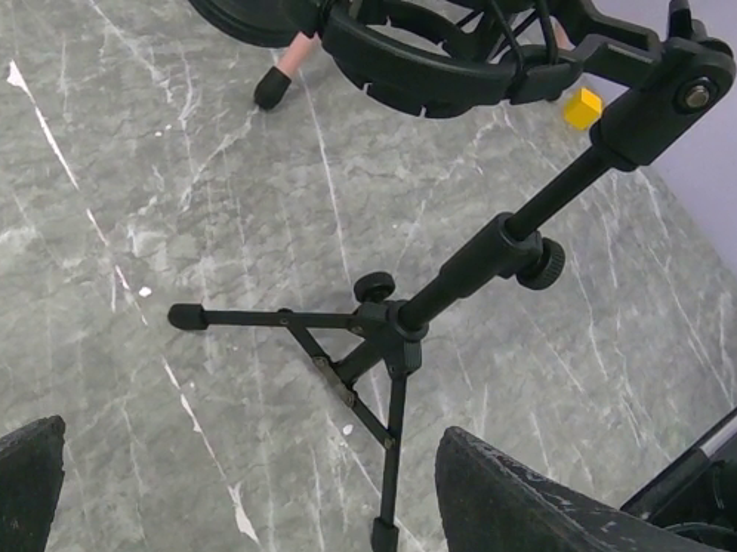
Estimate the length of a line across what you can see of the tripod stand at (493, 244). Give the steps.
Physical span ≈ 24.1 cm
Opposite edges: (331, 388), (721, 43)
Apparent span = √((721 - 331)² + (388 - 43)²) = 521 px
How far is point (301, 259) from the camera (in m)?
0.423
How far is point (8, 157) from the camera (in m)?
0.368
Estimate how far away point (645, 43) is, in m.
0.187
